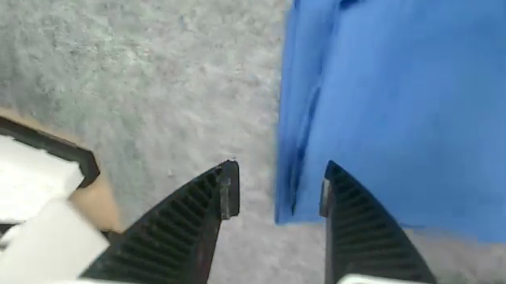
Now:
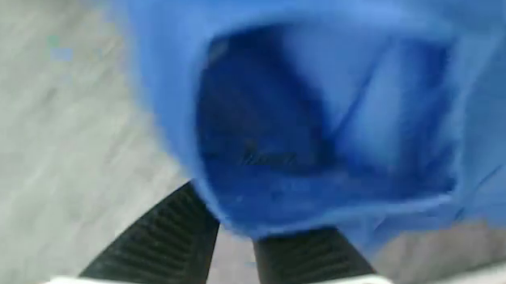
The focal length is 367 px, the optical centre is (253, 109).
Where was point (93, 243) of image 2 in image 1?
[266, 131]
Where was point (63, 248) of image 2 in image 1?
[236, 125]
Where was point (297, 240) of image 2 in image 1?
on the gripper
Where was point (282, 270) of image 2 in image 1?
on the gripper
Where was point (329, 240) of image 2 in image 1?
on the gripper
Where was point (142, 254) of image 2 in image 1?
on the gripper
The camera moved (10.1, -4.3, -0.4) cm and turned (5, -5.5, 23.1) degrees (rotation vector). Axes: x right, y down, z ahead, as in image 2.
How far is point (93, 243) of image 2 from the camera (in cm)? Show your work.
Same point in image 1: (266, 131)
Lens distortion: small
Corrected for the turn = (266, 131) rotated by (-5, 5.5, -23.1) degrees = (315, 149)
Disparity in x = 315 - 93 = 222 px
Pixels from centre = 315 - 253 = 62 px
Depth = (focal length × move right - pixels from centre × move ahead) / disparity = (367 × 10.1 - 62 × (-0.4)) / 222 = (3706.7 - (-24.8)) / 222 = 3731.5 / 222 = 16.8 cm
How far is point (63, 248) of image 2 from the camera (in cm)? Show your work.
Same point in image 1: (236, 125)
Lens distortion: small
Corrected for the turn = (236, 125) rotated by (-5, 5.5, -23.1) degrees = (284, 155)
Disparity in x = 284 - 63 = 221 px
Pixels from centre = 284 - 253 = 31 px
Depth = (focal length × move right - pixels from centre × move ahead) / disparity = (367 × 10.1 - 31 × (-0.4)) / 221 = (3706.7 - (-12.4)) / 221 = 3719.1 / 221 = 16.8 cm
